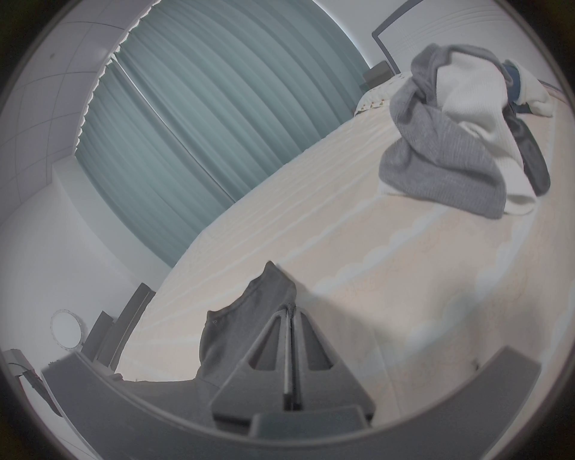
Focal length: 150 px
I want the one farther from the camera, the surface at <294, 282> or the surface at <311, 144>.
Looks like the surface at <311, 144>.
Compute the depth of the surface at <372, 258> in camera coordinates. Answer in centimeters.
Depth: 13.4 centimeters.
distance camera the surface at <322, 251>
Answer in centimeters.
Somewhere near 18.5 centimeters.
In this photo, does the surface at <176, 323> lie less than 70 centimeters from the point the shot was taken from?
Yes
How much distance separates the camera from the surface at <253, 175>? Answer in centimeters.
Depth: 134.2 centimeters.
